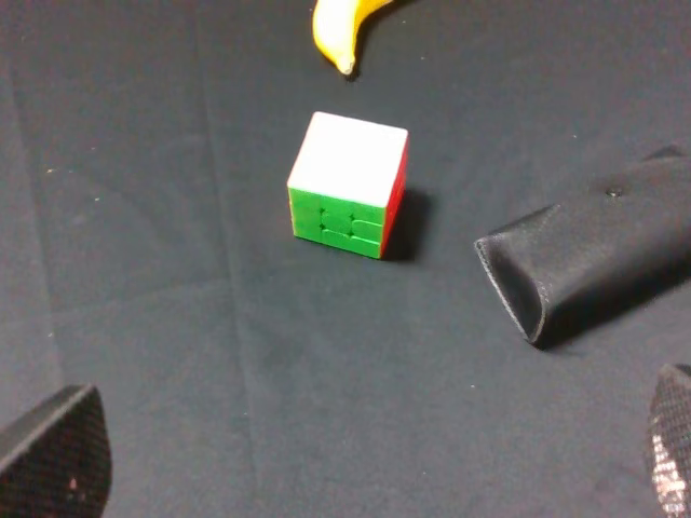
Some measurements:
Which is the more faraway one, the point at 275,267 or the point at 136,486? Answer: point at 275,267
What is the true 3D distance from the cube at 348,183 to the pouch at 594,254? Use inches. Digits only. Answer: 5.5
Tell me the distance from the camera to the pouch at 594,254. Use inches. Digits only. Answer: 14.1
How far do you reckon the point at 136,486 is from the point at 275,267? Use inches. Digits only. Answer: 5.5
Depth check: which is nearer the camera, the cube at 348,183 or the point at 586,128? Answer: cube at 348,183
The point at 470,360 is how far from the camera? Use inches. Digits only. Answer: 14.3
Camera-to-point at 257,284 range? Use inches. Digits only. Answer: 15.3
